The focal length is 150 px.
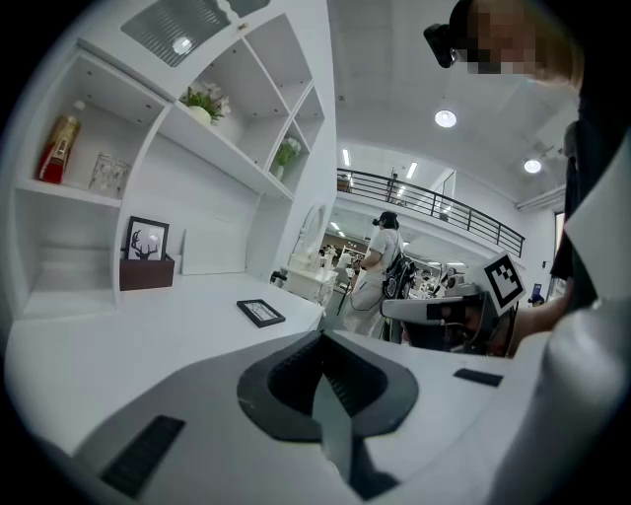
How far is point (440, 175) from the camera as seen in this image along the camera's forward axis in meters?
3.570

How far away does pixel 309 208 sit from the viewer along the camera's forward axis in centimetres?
161.2

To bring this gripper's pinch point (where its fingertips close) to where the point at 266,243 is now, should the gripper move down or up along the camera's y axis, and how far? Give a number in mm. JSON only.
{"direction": "up", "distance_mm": 125}

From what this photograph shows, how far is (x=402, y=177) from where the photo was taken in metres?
4.231

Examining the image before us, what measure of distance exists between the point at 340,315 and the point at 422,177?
16.004 ft

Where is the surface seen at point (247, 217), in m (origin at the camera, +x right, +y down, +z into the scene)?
(-0.428, -0.231, 0.847)

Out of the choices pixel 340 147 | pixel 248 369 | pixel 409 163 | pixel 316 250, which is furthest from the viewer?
pixel 340 147

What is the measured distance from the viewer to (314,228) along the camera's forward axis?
191.6cm

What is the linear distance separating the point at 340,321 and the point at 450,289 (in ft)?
8.292

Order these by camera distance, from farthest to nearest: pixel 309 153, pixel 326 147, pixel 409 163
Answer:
pixel 409 163
pixel 326 147
pixel 309 153

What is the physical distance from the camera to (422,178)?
394.8 cm

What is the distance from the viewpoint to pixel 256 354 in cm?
6.8

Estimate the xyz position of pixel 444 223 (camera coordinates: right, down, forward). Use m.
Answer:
(3.396, -0.857, 3.257)

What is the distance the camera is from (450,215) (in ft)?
11.302

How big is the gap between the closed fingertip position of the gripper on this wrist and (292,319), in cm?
48.5

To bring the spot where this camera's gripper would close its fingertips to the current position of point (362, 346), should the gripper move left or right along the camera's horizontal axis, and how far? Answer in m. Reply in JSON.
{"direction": "right", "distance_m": 0.018}

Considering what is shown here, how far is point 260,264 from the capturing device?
2.840ft

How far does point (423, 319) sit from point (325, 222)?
7.168ft

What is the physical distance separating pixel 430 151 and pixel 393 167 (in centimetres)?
123.2

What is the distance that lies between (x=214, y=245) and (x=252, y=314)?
45.1 cm

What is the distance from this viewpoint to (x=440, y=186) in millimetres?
3912

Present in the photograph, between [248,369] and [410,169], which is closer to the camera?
[248,369]

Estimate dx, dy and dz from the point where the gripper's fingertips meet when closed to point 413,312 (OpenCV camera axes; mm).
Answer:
(105, 14, 42)

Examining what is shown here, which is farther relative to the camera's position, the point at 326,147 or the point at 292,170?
the point at 326,147

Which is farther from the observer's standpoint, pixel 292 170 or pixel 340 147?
pixel 340 147

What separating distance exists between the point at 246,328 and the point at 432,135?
5.345 meters

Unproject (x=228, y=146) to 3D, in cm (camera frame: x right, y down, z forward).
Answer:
(-27.8, -33.8, 36.0)
